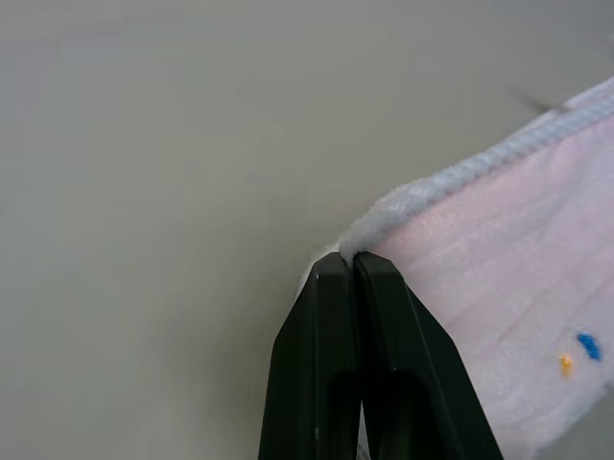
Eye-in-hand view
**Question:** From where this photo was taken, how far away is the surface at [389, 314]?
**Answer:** 6.7 centimetres.

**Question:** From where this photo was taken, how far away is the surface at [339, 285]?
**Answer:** 7.4 centimetres.

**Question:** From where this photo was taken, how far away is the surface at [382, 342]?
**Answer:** 6.3 centimetres.

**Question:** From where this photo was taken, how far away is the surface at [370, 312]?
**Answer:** 6.8 centimetres.

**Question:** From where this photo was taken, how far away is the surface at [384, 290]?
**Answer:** 7.1 centimetres.

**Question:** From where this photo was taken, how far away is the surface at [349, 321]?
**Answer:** 6.7 centimetres.

